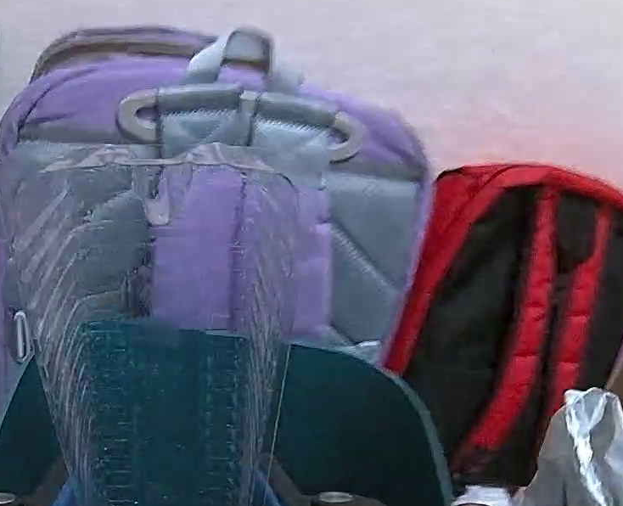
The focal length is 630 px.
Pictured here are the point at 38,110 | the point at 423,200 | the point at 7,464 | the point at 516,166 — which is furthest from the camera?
the point at 516,166

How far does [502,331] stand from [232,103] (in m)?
0.36

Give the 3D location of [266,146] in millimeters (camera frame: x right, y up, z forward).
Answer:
(-26, 65, 385)

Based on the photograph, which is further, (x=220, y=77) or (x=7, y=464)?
(x=220, y=77)

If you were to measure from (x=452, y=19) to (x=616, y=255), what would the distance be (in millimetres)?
280

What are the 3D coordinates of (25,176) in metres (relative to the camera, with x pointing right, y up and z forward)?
(-0.180, 0.052, 0.376)

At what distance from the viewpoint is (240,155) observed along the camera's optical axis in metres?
0.38

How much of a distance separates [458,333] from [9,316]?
1.308ft

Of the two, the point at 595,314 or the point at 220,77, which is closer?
the point at 220,77

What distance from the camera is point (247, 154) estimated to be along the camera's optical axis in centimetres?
38.5

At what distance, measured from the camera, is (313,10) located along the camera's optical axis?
20.62 inches

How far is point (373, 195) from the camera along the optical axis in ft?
1.40

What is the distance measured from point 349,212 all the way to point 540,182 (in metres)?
0.24

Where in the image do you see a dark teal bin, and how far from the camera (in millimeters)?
(351, 420), 387 millimeters

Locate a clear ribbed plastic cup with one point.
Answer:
(163, 362)

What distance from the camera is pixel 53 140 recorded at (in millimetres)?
369

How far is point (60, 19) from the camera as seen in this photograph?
0.49 meters

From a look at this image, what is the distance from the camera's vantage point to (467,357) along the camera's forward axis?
601mm

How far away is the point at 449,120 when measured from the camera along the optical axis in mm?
593
